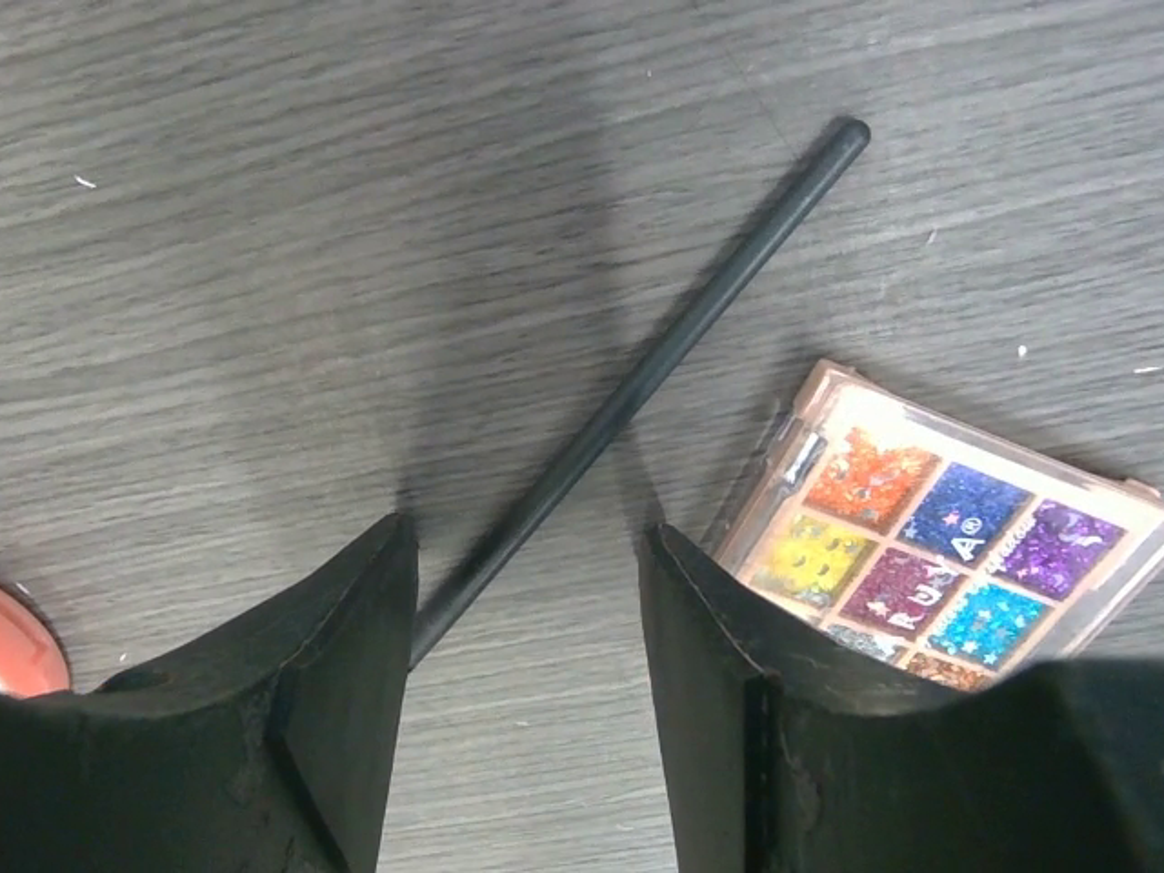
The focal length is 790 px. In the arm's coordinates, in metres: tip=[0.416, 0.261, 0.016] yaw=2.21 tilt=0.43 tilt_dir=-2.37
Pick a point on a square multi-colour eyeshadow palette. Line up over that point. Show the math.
Square multi-colour eyeshadow palette: at (944, 546)
Where the gripper would land: (525, 540)
Offset right in the image ~ 0.077 m
Offset up in the image ~ 0.003 m
Image right, in the arm's axes = (cos(yaw), sin(yaw)) = (cos(2.21), sin(2.21)) = (-0.597, 0.803)
Image up, in the arm's axes = (-sin(yaw), cos(yaw)) = (-0.803, -0.597)
Move = offset right * image right + offset up * image up = 0.077 * (-0.597, 0.803) + 0.003 * (-0.803, -0.597) = (-0.048, 0.060) m
Target = tip + move = (0.416, 0.261) + (-0.048, 0.060) = (0.368, 0.321) m
Distance to move = sqrt((-0.048)**2 + 0.060**2) = 0.077 m
Lined up before moving (within 0.02 m)? 0.077 >= 0.02, so no
